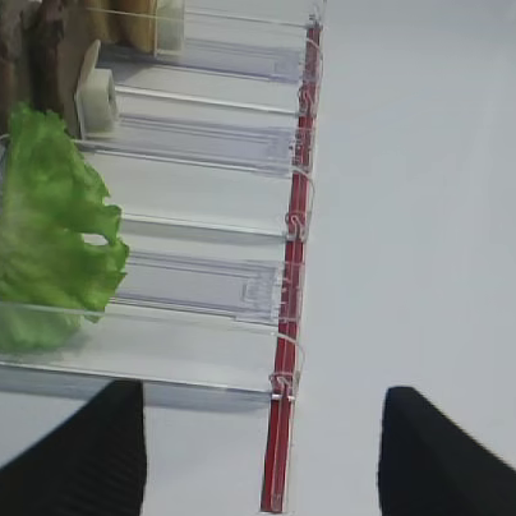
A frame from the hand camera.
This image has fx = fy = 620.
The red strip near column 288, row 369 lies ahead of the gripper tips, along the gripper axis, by 179 mm.
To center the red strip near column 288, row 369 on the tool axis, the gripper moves 10 mm to the right and 90 mm down.
